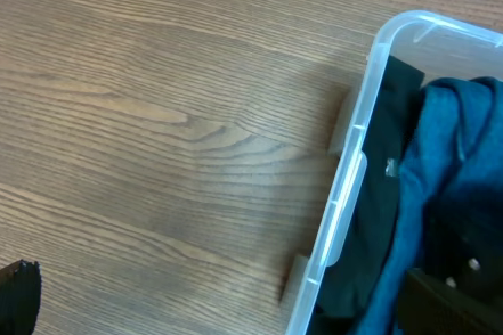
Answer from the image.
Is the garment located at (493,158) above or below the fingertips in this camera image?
Above
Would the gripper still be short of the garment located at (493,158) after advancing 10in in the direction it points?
No
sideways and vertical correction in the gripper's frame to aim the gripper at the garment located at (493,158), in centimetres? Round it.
Right 17cm; down 3cm
